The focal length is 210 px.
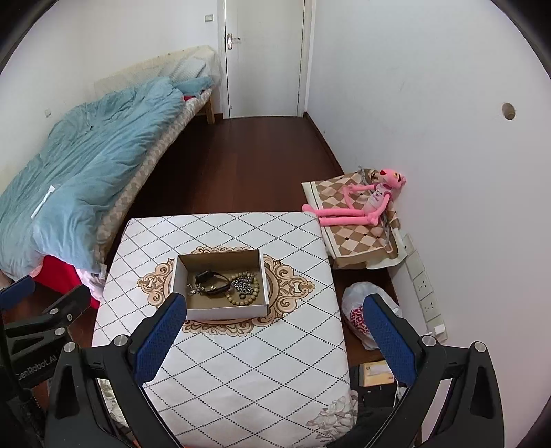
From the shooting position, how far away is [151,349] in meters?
0.068

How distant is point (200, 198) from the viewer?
50.83 inches

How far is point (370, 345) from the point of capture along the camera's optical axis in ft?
2.282

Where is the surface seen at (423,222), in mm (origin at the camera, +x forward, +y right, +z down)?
(628, 540, -42)

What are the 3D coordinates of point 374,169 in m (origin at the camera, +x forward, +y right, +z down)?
(0.909, 0.483, -0.312)

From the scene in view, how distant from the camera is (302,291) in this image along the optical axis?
0.443m

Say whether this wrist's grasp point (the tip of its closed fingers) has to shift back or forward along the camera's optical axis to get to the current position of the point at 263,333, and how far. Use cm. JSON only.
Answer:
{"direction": "forward", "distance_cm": 25.4}

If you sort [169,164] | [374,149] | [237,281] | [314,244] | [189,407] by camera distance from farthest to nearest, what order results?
[169,164] → [374,149] → [314,244] → [237,281] → [189,407]

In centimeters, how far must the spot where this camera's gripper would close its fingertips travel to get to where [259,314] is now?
28.2

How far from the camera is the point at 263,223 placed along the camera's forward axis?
22.15 inches

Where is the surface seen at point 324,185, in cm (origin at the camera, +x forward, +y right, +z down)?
(99.8, 24.8, -24.0)

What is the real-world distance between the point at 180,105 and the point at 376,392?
71.82 inches

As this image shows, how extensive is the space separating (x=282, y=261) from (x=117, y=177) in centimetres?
65.1

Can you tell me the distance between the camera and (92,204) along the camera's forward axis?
1.557 ft

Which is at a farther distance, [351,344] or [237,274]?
[351,344]

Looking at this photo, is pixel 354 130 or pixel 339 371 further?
pixel 354 130

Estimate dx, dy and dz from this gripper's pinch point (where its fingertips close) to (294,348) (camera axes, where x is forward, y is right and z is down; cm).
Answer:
(23.5, 3.8, 18.1)

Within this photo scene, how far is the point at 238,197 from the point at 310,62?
1.754 metres

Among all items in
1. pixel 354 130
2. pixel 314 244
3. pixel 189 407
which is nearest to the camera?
pixel 189 407

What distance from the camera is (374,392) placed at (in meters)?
0.559

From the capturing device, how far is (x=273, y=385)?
31.6 centimetres

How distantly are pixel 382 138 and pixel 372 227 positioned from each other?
0.427m

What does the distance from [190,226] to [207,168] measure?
3.597 feet

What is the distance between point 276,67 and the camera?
1.733 m

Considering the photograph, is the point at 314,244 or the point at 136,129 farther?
the point at 136,129

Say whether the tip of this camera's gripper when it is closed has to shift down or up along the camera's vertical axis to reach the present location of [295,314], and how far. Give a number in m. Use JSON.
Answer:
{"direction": "down", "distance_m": 0.126}

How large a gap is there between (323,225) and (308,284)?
46.2 centimetres
